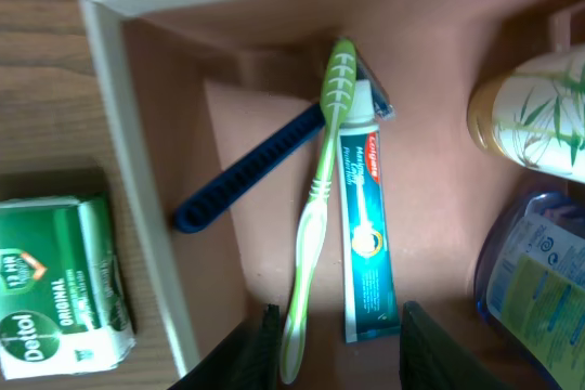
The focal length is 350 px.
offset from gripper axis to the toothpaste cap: right by 0.015 m / up by 0.033 m
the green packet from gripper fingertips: 0.143 m
